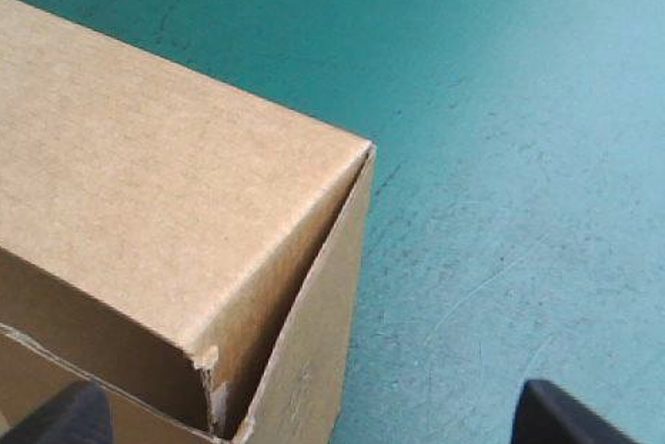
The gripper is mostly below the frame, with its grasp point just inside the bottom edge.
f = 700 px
**To reach the box near (104, 214), how far do I go left or right, up or down, forward or back?
A) left: 4.9 cm, then up: 1.8 cm, then forward: 6.3 cm
B) right: 4.9 cm, then up: 1.8 cm, then forward: 6.3 cm**
A

